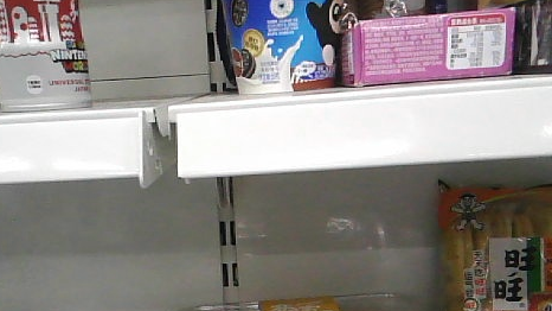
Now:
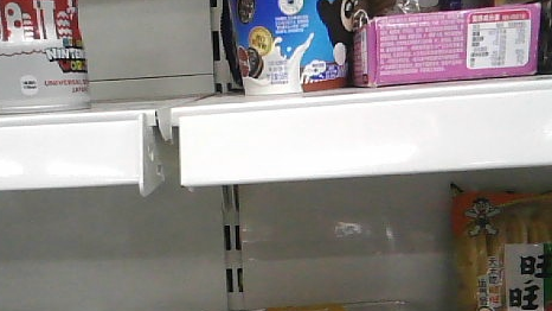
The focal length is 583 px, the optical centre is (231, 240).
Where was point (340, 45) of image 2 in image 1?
[328, 47]
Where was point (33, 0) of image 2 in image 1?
[38, 4]
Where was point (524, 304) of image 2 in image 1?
[508, 296]
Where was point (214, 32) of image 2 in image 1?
[210, 34]
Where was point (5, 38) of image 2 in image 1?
[11, 40]
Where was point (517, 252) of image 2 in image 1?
[501, 245]
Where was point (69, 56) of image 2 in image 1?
[72, 57]
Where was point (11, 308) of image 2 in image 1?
[11, 302]
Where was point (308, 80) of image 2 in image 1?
[298, 79]
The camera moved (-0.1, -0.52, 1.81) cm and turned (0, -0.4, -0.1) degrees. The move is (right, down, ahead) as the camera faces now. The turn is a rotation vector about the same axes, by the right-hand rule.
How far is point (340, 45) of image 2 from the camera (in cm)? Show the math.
In image 1: (328, 47)
Lens distortion: small
With the camera's turn undone = (328, 47) rotated by (0, 0.4, 0.1) degrees = (333, 47)
Disparity in x = 333 - 340 = -7 px, too small to triangulate
Depth by eye: about 35.2 cm
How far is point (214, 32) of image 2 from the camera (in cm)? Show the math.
In image 1: (210, 34)
Lens distortion: small
With the camera's turn undone = (210, 34) rotated by (0, 0.4, 0.1) degrees = (214, 34)
Disparity in y = 34 - 32 = 2 px, too small to triangulate
Depth by eye: about 58.1 cm
